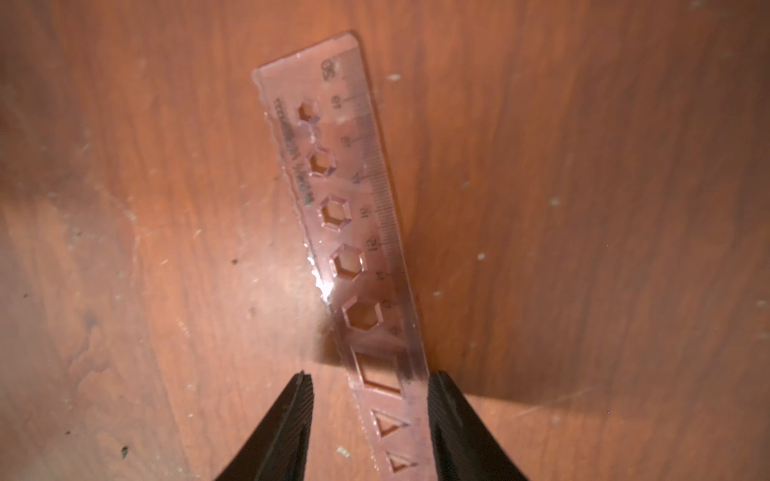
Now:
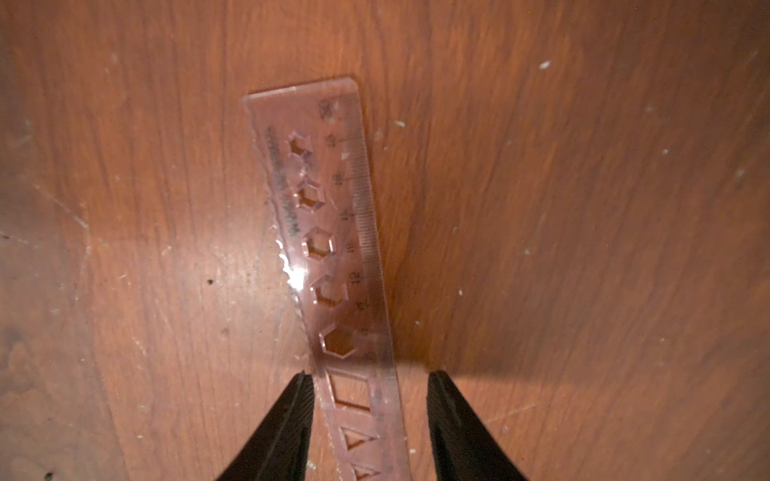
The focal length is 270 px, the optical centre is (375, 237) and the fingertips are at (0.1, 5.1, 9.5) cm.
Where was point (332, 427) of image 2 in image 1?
[363, 410]
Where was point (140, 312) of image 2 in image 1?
[181, 294]
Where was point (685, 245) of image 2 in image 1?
out of view
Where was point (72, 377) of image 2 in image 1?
[135, 358]
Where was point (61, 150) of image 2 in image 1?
[112, 152]
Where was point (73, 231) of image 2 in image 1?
[124, 224]
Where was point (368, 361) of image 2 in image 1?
[394, 337]
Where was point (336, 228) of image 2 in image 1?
[349, 193]
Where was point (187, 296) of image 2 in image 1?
[217, 277]
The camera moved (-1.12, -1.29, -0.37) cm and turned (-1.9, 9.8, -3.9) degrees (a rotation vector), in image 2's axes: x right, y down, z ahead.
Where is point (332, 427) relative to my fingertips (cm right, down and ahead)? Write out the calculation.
Match in image 1: (363, 410)
Lens distortion: small
With the camera's turn undone = (363, 410) rotated by (1.9, -9.8, 3.9) degrees = (305, 399)
Parallax in y = 399 - 427 = -28 px
Pixels from centre = 399 - 237 = 162 px
Depth = (focal length · move down - pixels from centre · move ahead) / parallax = (270 · (-1.29) - 162 · (-0.37)) / (-28) = (-348.3 - (-59.94)) / (-28) = -288.36 / (-28) = 10.3 cm
Right of the camera ≈ -1.7 cm
Down from the camera ≈ 6.8 cm
Offset = (right, down, depth) - fingertips = (-1.7, 6.8, 10.3) - (0.1, 5.1, 9.5) = (-1.8, 1.7, 0.8) cm
Between the fingers? no
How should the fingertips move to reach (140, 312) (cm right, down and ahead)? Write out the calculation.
Match in image 1: (181, 294)
Lens distortion: small
With the camera's turn undone = (181, 294) rotated by (1.9, -9.8, 3.9) degrees = (98, 276)
Parallax in x = 98 - 140 = -42 px
Pixels from centre = 98 - 375 = -277 px
Depth = (focal length · move right - pixels from centre · move ahead) / parallax = (270 · (-1.12) - (-277) · (-0.37)) / (-42) = (-302.4 - 102.49) / (-42) = -404.89 / (-42) = 9.6 cm
Right of the camera ≈ -8.4 cm
Down from the camera ≈ 2.5 cm
Offset = (right, down, depth) - fingertips = (-8.4, 2.5, 9.6) - (0.1, 5.1, 9.5) = (-8.5, -2.6, 0.1) cm
Between the fingers? no
